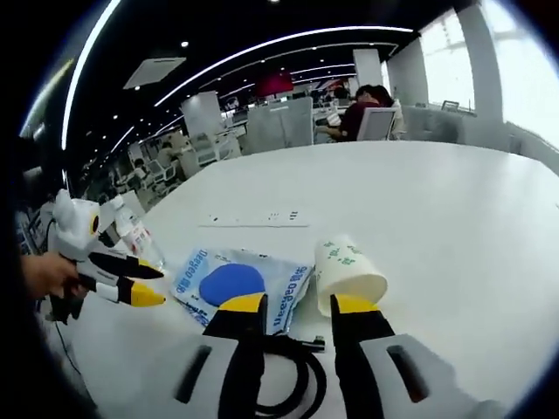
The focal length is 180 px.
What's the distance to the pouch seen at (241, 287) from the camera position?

9.4 inches.

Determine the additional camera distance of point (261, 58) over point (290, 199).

128.8 inches.

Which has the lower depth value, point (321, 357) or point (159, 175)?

Point (321, 357).

